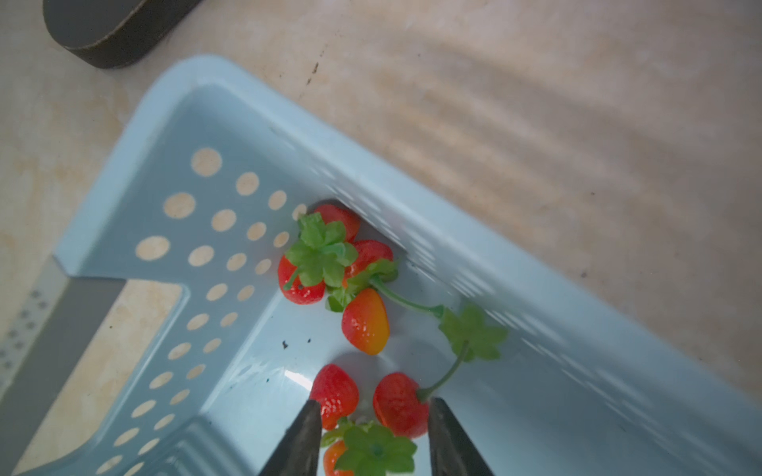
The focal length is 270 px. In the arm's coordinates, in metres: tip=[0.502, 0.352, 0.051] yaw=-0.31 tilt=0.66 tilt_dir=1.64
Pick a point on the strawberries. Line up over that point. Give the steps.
Strawberries: pixel (365, 321)
Going straight down, the gripper lands at: (391, 381)
Offset right in the picture ≈ -0.008 m
Offset up in the picture ≈ 0.025 m
Picture right, in the arm's axes = (cos(yaw), sin(yaw)) = (cos(-0.31), sin(-0.31)) = (0.952, -0.305)
Picture up, in the arm's axes = (-sin(yaw), cos(yaw)) = (0.305, 0.952)
Move = offset right × picture right + offset up × picture up = -0.008 × (0.952, -0.305) + 0.025 × (0.305, 0.952) = (0.000, 0.026) m
Goal = tip + move = (0.502, 0.352) + (0.000, 0.026) = (0.502, 0.378) m
Distance to move = √(0.000² + 0.026²) = 0.026 m
Lined up before the move (within 0.02 m)? 0.026 ≥ 0.02, so no
